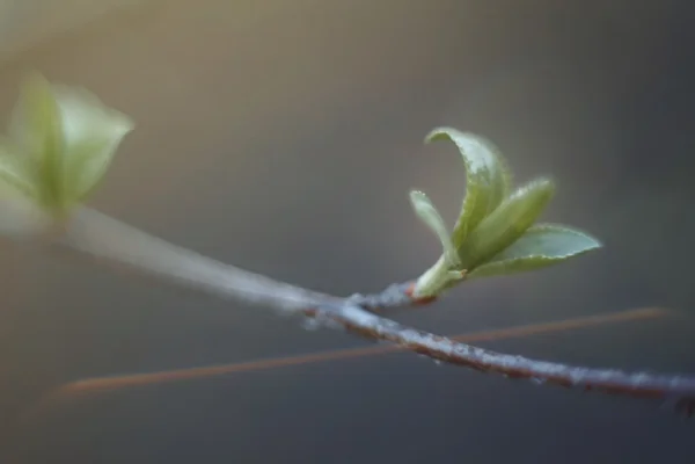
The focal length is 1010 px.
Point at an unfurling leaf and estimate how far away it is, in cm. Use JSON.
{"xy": [538, 251], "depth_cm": 13.3}
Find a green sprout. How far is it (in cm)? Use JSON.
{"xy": [494, 223], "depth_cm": 13.0}
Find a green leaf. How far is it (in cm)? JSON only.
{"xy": [41, 136], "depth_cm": 13.1}
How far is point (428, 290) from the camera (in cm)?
13.1
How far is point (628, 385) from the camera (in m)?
0.105
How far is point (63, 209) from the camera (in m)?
0.134
